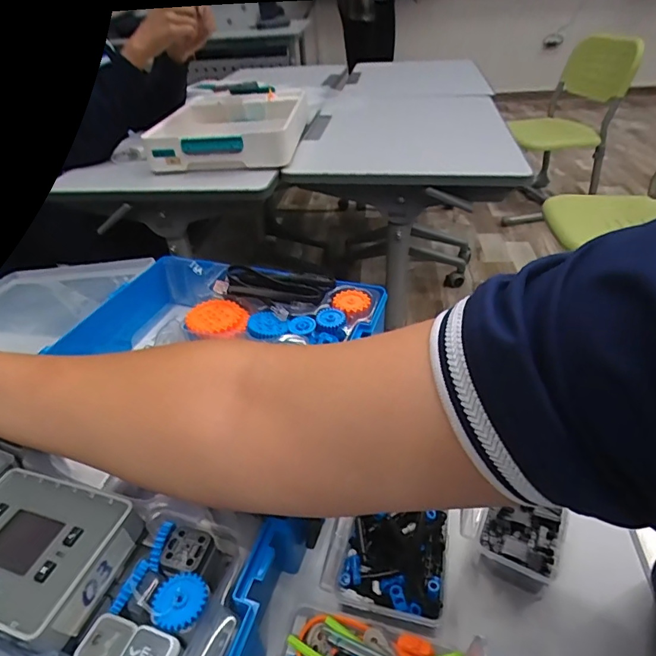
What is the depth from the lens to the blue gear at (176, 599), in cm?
23.1
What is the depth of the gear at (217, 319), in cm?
43.3
